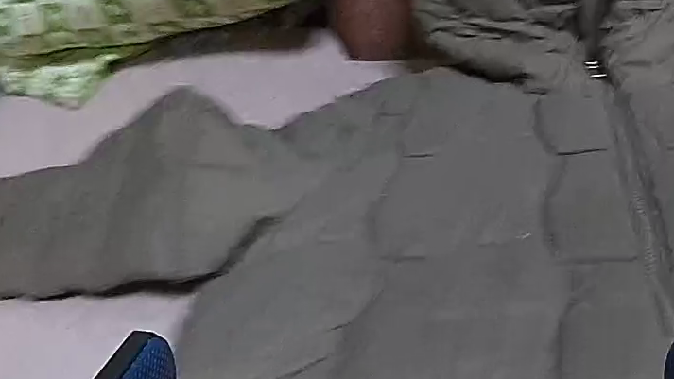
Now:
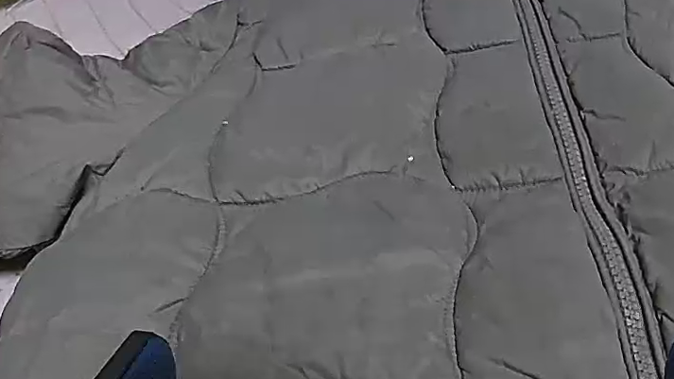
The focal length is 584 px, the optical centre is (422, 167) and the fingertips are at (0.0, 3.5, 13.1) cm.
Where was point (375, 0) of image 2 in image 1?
[497, 106]
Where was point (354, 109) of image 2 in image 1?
[482, 194]
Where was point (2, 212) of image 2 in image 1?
[183, 243]
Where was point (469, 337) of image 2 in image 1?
[565, 364]
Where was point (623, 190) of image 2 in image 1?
out of view
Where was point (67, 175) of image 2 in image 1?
[241, 221]
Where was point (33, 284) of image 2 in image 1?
[211, 304]
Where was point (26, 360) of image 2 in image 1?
[211, 361]
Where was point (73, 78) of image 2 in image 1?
[242, 142]
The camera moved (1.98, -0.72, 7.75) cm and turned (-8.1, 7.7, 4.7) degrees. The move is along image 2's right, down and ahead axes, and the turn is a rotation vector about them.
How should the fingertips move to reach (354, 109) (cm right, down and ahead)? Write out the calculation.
Match in image 1: (482, 194)
Lens distortion: small
Corrected for the turn = (482, 194) rotated by (8.1, -7.7, -4.7) degrees = (402, 110)
Parallax in x = 402 - 354 = 48 px
Pixels from centre = 402 - 422 = -20 px
Depth = (focal length * move right - pixels from centre * move ahead) / parallax = (584 * 1.98 - (-20) * 7.75) / 48 = (1156.32 - (-155)) / 48 = 1311.32 / 48 = 27.3 cm
Right of the camera = (x - centre x) * depth / focal length = (354 - 422) * 27.3 / 584 = -3.2 cm
Down from the camera = (y - centre y) * depth / focal length = (109 - 167) * 27.3 / 584 = -2.7 cm
Offset = (right, down, depth) - fingertips = (-3.2, -2.7, 27.3) - (0.0, 3.5, 13.1) = (-3.2, -6.2, 14.2) cm
Between the fingers? no
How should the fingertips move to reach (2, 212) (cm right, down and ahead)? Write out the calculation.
Match in image 1: (183, 243)
Lens distortion: too large to triangulate
Estimated depth ~ 22.4 cm
Right of the camera ~ -19.9 cm
Down from the camera ~ 2.1 cm
Offset = (right, down, depth) - fingertips = (-19.9, 2.1, 22.4) - (0.0, 3.5, 13.1) = (-19.9, -1.4, 9.3) cm
Between the fingers? no
